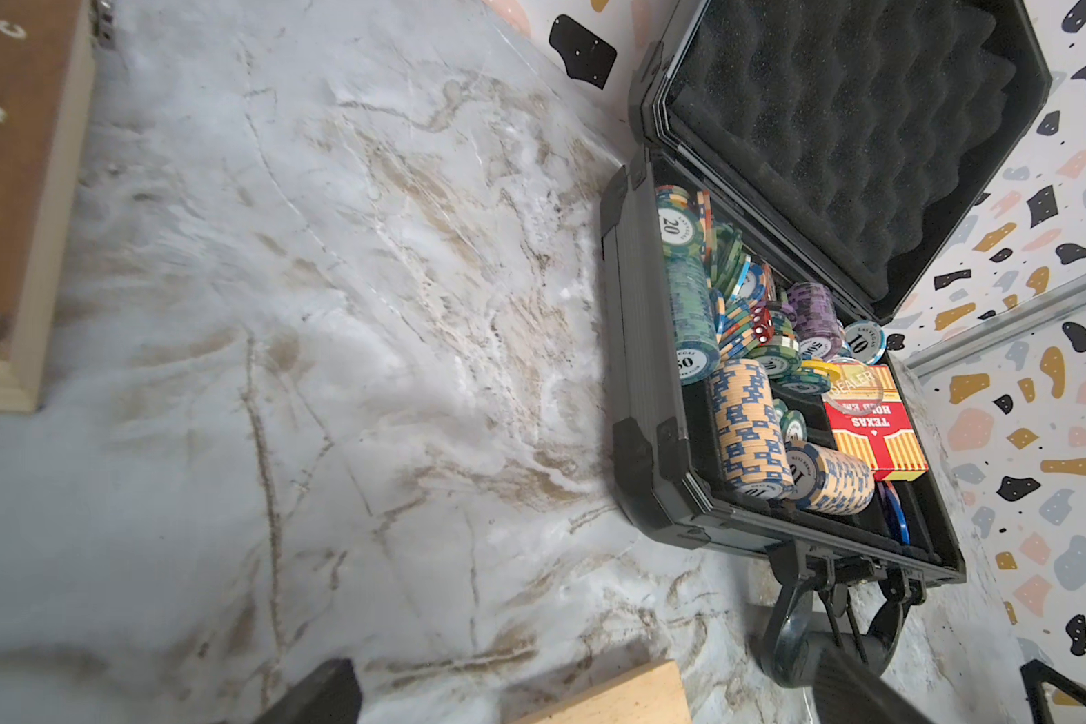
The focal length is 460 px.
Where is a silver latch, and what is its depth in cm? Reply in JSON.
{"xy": [105, 38], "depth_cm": 14.6}
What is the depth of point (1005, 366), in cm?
64.9
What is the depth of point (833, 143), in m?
0.34
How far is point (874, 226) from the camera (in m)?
0.40
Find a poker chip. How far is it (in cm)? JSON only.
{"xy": [749, 420], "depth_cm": 24.5}
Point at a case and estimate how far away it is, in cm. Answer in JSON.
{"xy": [827, 552], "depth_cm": 24.2}
